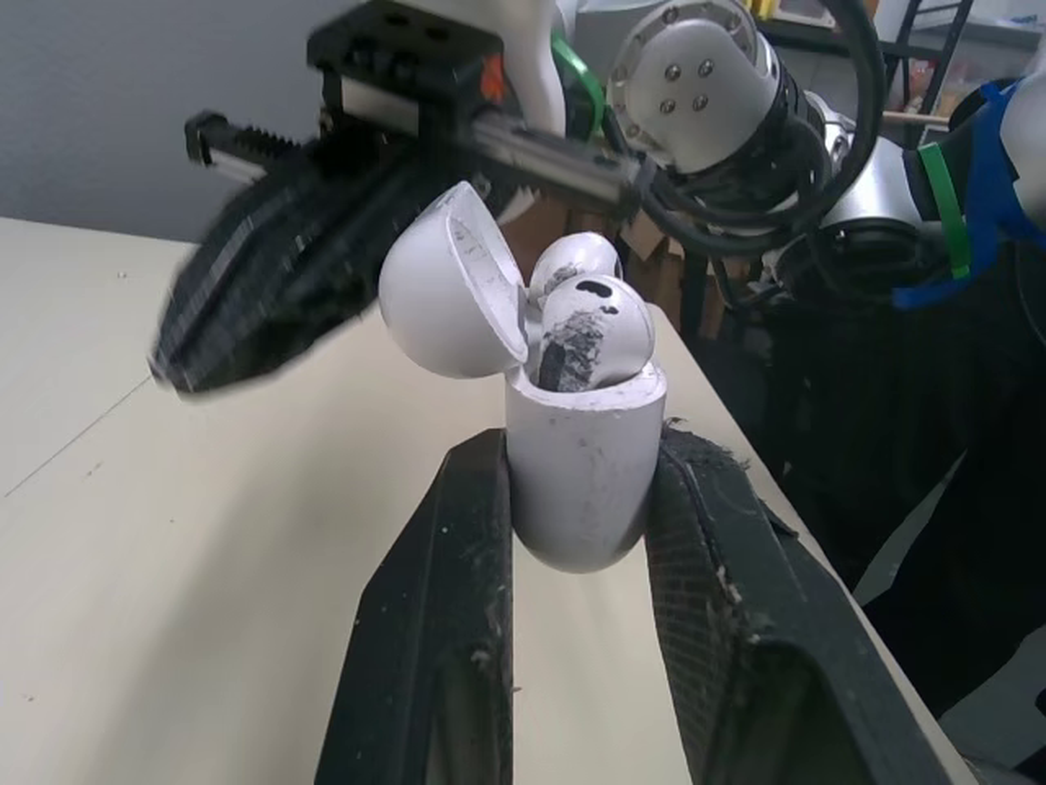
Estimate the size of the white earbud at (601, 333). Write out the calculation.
Physical size ≈ 1.3 cm
Endpoints: (543, 333), (652, 333)
Apparent size = 652 - 543 = 109 px
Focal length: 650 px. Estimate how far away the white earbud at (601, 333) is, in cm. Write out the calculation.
Depth = focal length × physical size / apparent size = 650 × 1.3 / 109 = 7.8 cm
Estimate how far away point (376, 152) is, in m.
0.14
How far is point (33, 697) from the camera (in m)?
0.20
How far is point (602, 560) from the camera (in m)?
0.09
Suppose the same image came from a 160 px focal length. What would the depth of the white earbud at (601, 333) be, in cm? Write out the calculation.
Depth = focal length × physical size / apparent size = 160 × 1.3 / 109 = 1.9 cm
